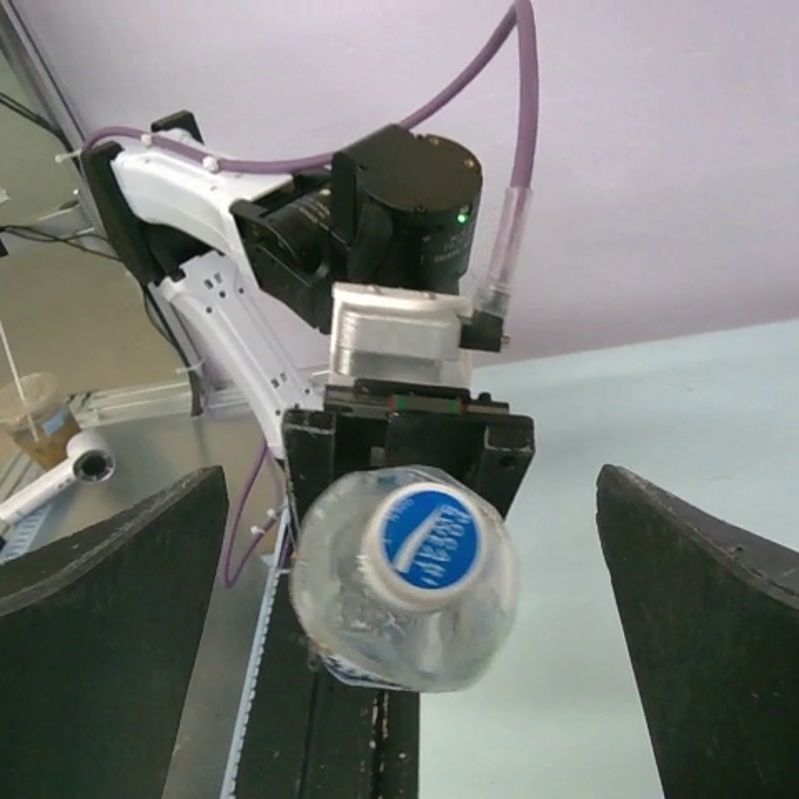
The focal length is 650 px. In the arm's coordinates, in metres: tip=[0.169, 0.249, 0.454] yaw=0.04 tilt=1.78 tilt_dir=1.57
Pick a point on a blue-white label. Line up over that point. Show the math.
Blue-white label: at (428, 531)
Going straight down, the gripper lands at: (440, 591)
Error right in the picture ≈ 0.000 m
Error up in the picture ≈ 0.013 m
Picture right, in the arm's axes = (cos(yaw), sin(yaw)) = (cos(0.04), sin(0.04)) = (0.999, 0.040)
Picture up, in the arm's axes = (-sin(yaw), cos(yaw)) = (-0.040, 0.999)
Move = error right × picture right + error up × picture up = 0.000 × (0.999, 0.040) + 0.013 × (-0.040, 0.999) = (-0.001, 0.013) m
New position = tip + move = (0.169, 0.249) + (-0.001, 0.013) = (0.168, 0.262) m
Length of the move = √((-0.001)² + 0.013²) = 0.013 m
Lined up to begin with (within 0.02 m)? 0.013 < 0.02, so yes
